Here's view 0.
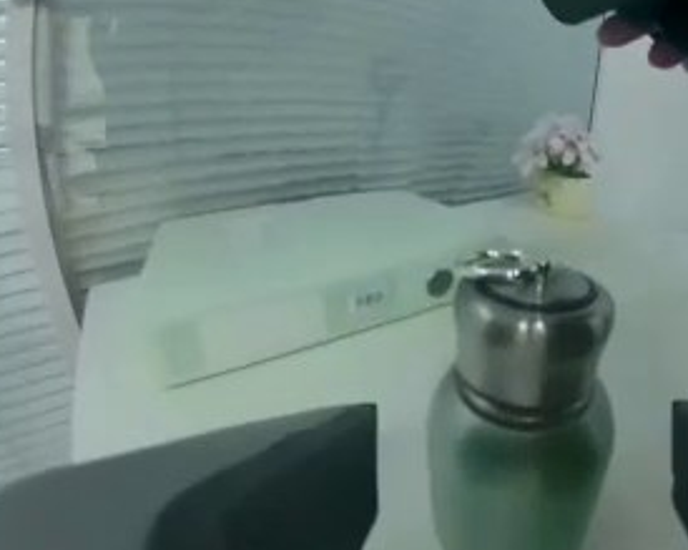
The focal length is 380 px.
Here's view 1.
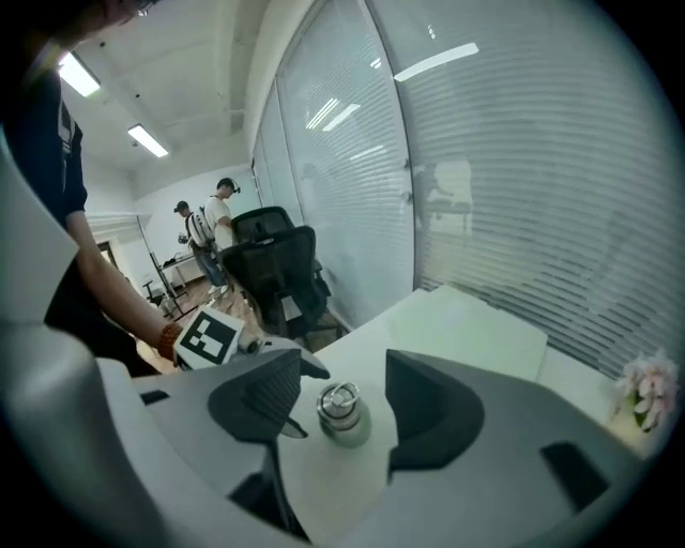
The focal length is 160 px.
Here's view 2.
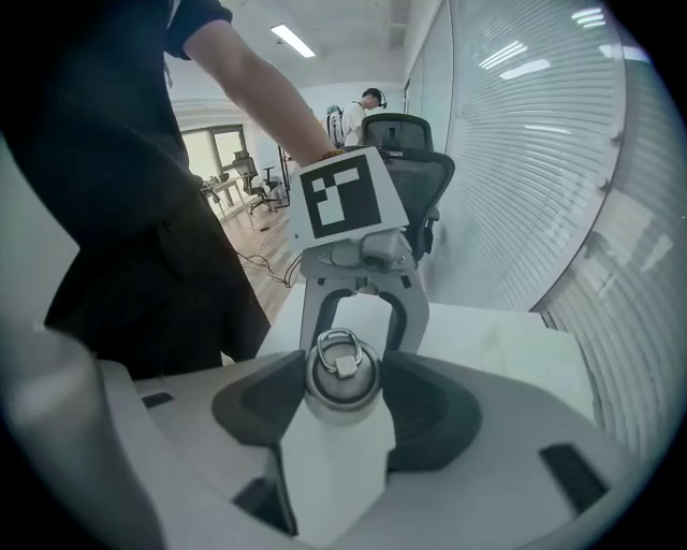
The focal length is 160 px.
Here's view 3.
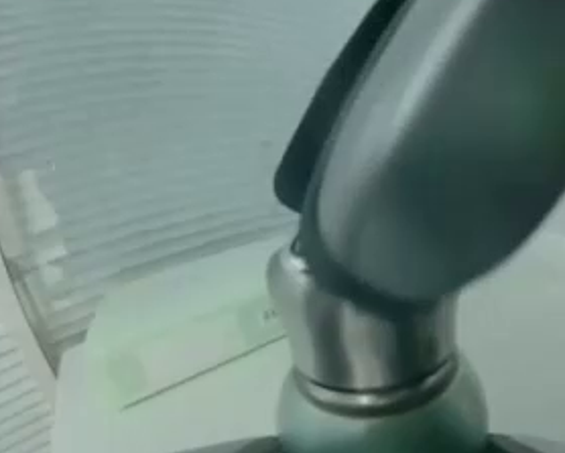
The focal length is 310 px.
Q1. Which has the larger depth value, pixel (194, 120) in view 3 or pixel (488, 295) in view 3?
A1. pixel (194, 120) in view 3

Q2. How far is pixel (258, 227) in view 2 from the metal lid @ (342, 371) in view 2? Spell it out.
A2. three hundred centimetres

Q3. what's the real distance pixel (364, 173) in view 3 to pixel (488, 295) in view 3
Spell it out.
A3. thirty-four centimetres

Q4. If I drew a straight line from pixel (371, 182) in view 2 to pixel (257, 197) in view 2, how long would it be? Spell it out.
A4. four hundred five centimetres

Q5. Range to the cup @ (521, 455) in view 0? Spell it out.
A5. ten centimetres

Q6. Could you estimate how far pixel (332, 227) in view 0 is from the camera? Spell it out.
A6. forty-one centimetres

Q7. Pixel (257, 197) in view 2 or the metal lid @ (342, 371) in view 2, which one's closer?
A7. the metal lid @ (342, 371) in view 2

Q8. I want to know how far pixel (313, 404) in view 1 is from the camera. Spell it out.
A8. twenty-six centimetres

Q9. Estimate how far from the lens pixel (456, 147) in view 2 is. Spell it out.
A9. seventy-five centimetres

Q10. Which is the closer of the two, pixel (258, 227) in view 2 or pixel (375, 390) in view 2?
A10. pixel (375, 390) in view 2

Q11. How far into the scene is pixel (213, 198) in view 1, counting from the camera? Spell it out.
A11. one hundred forty-seven centimetres

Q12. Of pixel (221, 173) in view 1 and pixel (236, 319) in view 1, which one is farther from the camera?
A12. pixel (221, 173) in view 1

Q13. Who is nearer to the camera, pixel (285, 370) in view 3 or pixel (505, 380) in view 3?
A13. pixel (505, 380) in view 3

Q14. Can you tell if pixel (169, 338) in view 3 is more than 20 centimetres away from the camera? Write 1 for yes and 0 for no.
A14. 1

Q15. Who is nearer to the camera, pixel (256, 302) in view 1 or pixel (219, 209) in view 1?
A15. pixel (256, 302) in view 1

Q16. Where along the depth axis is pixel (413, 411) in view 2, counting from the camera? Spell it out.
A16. seven centimetres

